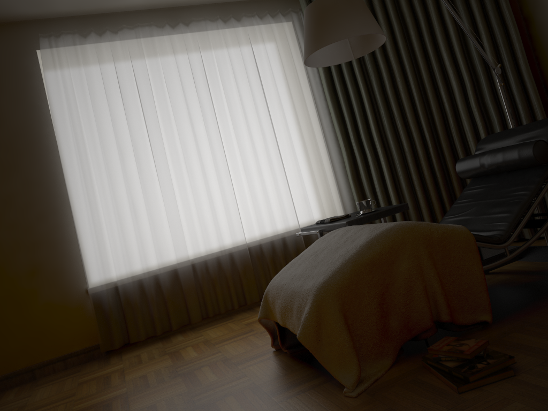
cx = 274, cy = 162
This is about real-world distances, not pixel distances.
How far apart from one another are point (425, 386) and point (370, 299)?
37 cm

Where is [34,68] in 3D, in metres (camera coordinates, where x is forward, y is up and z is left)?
(3.42, 0.68, 1.73)

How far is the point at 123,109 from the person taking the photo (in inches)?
138

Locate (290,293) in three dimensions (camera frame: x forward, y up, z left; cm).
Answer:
(204, -56, -7)

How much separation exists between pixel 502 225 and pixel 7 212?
10.0 feet

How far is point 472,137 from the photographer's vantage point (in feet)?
11.7

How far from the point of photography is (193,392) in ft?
6.97

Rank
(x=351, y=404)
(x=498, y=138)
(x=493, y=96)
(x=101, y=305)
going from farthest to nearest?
1. (x=493, y=96)
2. (x=101, y=305)
3. (x=498, y=138)
4. (x=351, y=404)

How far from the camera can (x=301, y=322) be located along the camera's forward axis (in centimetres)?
189

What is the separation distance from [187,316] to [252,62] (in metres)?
2.06

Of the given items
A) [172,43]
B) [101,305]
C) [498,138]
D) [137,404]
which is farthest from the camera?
[172,43]

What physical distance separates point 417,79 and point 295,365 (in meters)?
2.51

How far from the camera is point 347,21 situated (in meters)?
2.33

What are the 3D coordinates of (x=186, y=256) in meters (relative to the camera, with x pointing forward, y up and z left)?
(3.45, -0.68, 0.64)

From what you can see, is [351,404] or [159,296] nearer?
[351,404]

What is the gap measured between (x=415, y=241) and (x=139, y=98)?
238 cm

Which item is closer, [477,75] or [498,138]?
[498,138]

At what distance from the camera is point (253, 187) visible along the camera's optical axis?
3.72 meters

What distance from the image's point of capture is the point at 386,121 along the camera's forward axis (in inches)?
148

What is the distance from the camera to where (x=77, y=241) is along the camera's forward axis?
325 cm

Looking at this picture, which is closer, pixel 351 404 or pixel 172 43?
pixel 351 404

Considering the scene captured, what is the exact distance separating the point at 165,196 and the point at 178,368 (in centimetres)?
130

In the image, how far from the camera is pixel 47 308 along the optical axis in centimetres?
320
